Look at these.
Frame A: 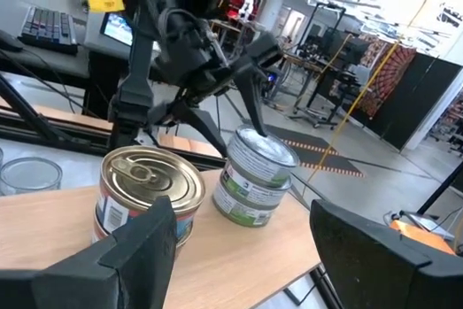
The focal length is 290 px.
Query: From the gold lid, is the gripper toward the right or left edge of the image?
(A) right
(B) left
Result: (A) right
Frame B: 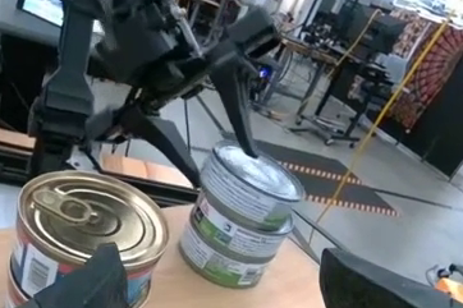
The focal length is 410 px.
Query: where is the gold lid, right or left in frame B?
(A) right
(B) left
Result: (B) left
